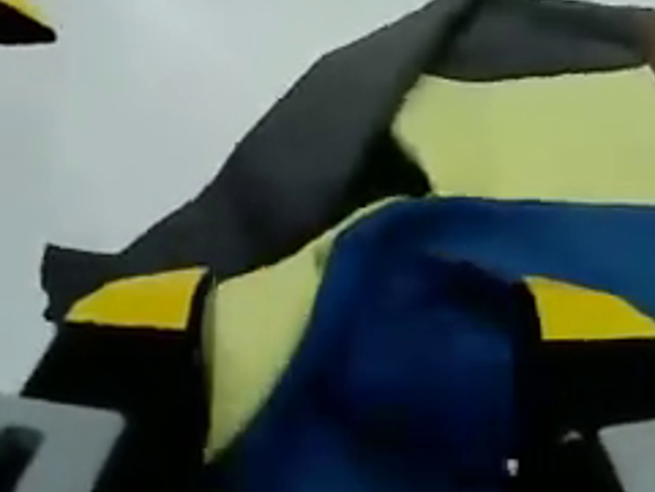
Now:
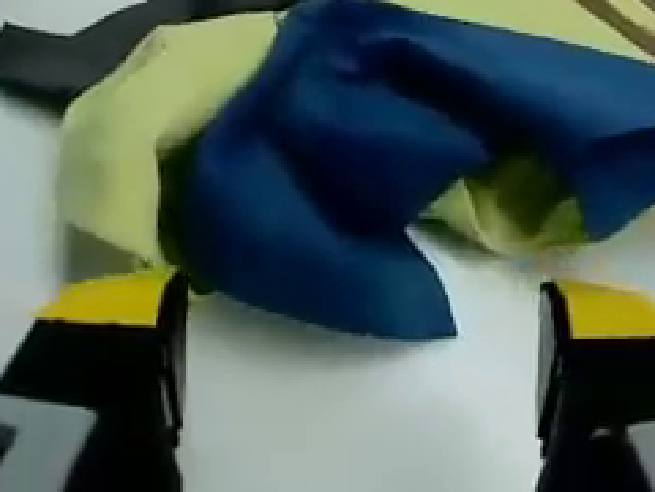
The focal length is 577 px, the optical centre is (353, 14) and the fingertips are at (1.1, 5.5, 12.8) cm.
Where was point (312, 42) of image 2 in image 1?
[366, 278]
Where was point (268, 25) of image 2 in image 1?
[309, 273]
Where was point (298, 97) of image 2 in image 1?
[358, 358]
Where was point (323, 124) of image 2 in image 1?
[393, 385]
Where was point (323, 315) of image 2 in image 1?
out of view
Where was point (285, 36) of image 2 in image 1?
[331, 281]
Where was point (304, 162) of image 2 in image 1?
[372, 436]
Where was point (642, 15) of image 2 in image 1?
out of view
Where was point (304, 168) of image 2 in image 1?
[373, 442]
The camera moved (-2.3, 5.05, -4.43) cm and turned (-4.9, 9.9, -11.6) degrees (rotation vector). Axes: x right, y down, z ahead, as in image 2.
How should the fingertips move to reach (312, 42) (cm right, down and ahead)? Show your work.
Match in image 1: (366, 278)
Lens distortion: too large to triangulate
Depth by eye ≈ 20.9 cm
Right of the camera = (x − centre x) × depth ÷ focal length = (312 − 353) × 20.9 ÷ 577 = -1.5 cm
Down from the camera = (y − centre y) × depth ÷ focal length = (42 − 14) × 20.9 ÷ 577 = 1.0 cm
Offset = (right, down, depth) − fingertips = (-1.5, 1.0, 20.9) − (1.1, 5.5, 12.8) = (-2.6, -4.5, 8.1) cm
Would closing now pinch that exact spot? no
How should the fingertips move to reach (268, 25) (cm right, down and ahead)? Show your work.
Match in image 1: (309, 273)
Lens distortion: too large to triangulate
Depth by eye ≈ 20.0 cm
Right of the camera = (x − centre x) × depth ÷ focal length = (268 − 353) × 20.0 ÷ 577 = -2.9 cm
Down from the camera = (y − centre y) × depth ÷ focal length = (25 − 14) × 20.0 ÷ 577 = 0.4 cm
Offset = (right, down, depth) − fingertips = (-2.9, 0.4, 20.0) − (1.1, 5.5, 12.8) = (-4.0, -5.1, 7.2) cm
Would closing now pinch that exact spot? no
